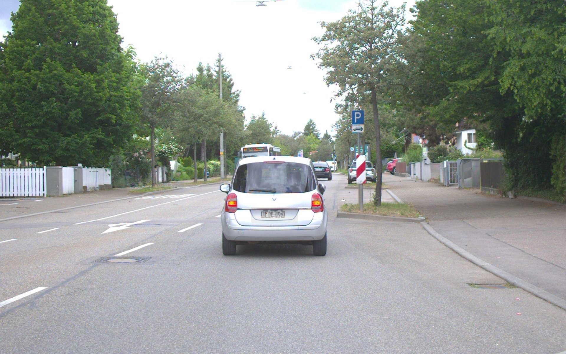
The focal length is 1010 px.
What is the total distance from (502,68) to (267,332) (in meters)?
17.9

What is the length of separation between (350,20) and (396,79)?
2.53 m

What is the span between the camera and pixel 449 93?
29419 mm

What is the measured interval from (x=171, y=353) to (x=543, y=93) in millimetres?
17237

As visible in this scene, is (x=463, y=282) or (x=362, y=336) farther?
(x=463, y=282)

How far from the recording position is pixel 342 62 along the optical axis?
2585 cm

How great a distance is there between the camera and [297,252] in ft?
55.3

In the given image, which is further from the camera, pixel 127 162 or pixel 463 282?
pixel 127 162

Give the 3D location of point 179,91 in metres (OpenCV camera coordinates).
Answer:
(-5.34, -4.26, 52.83)

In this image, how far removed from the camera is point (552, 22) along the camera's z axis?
79.6ft

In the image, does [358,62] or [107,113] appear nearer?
[358,62]

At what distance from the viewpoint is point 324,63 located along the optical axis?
2809cm

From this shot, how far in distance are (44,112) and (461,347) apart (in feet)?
134

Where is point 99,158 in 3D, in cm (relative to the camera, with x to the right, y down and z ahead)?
(-910, -73, 5057)

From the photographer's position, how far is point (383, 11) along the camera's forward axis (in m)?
27.5

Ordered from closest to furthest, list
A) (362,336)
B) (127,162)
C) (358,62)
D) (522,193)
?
(362,336)
(358,62)
(522,193)
(127,162)

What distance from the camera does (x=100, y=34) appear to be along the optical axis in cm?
4771

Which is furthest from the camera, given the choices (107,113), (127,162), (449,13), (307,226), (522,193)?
(127,162)

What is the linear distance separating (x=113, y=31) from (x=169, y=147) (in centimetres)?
2389

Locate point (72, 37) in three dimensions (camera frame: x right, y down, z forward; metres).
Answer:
(-9.92, -6.40, 48.03)

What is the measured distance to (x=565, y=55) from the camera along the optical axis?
23578mm

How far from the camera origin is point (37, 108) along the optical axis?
46684 millimetres

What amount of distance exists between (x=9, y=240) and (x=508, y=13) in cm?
1279
